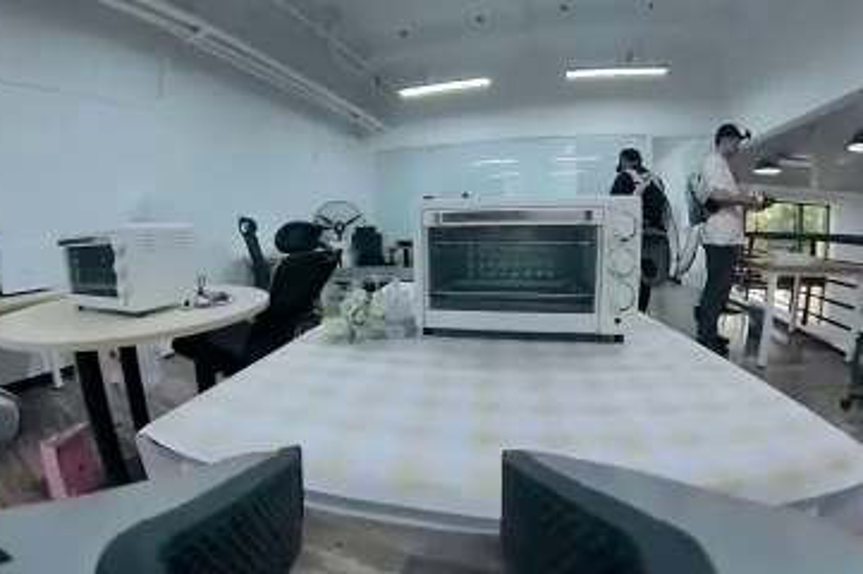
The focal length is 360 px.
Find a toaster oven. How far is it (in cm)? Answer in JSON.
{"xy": [524, 266], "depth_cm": 69.9}
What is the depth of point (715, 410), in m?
0.374
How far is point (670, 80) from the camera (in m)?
4.290
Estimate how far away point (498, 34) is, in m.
4.685
